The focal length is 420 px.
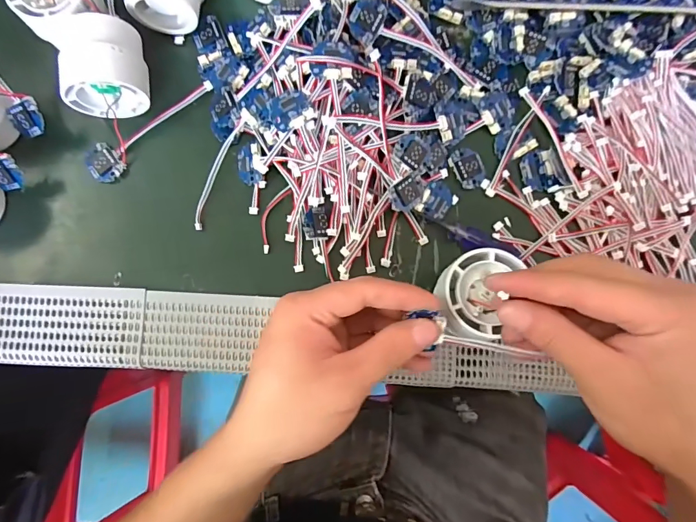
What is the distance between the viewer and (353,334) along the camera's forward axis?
261 mm

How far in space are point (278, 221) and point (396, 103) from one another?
4.65 inches

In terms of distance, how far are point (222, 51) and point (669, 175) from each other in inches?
13.25

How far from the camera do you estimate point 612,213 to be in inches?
12.36

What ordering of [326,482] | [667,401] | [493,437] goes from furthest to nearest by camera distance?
[493,437]
[326,482]
[667,401]

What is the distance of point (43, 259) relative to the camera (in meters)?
0.293

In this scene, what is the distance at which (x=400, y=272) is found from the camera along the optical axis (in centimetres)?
30.8

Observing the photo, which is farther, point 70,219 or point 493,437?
point 493,437

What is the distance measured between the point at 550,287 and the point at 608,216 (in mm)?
140

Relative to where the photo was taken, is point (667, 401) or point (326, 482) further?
point (326, 482)

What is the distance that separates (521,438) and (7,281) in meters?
0.506

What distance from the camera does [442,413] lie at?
1.610 feet

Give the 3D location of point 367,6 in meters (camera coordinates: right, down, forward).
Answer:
(0.013, -0.176, 0.294)

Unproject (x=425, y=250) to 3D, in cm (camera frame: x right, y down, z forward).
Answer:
(5.5, -0.8, 31.1)

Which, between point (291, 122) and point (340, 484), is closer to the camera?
point (291, 122)

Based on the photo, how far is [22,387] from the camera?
1.603ft

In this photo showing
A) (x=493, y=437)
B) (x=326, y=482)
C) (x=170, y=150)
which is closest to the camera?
(x=170, y=150)

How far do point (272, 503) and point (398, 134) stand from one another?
0.337m

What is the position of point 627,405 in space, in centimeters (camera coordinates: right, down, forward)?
(12.7, 6.6, 20.4)

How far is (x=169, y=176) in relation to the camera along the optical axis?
1.007 feet

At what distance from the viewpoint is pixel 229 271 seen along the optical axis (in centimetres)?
29.9

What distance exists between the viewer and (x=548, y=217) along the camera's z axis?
31.6 centimetres

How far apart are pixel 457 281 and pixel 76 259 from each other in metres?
0.264
